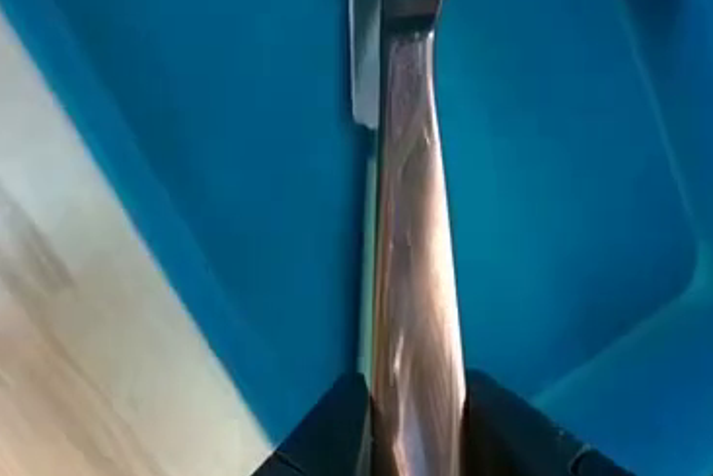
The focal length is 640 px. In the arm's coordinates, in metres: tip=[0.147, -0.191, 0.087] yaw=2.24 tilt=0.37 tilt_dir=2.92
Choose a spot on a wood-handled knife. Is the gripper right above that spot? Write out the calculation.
Wood-handled knife: pixel (412, 285)
Where the gripper would land: (306, 320)
Offset right in the picture ≈ -0.005 m (as if seen from straight overhead; perspective puts the point's pixel right of the landing spot)
Offset up in the picture ≈ 0.022 m
Picture right, in the arm's axes = (cos(yaw), sin(yaw)) = (cos(2.24), sin(2.24)) = (-0.620, 0.784)
Picture up, in the arm's axes = (-sin(yaw), cos(yaw)) = (-0.784, -0.620)
Move = offset right * picture right + offset up * picture up = -0.005 * (-0.620, 0.784) + 0.022 * (-0.784, -0.620) = (-0.014, -0.018) m
Target = tip + move = (0.147, -0.191) + (-0.014, -0.018) = (0.133, -0.209) m
Distance to move = sqrt((-0.014)^2 + (-0.018)^2) = 0.023 m
Lined up (within 0.02 m)? 0.023 >= 0.02, so no
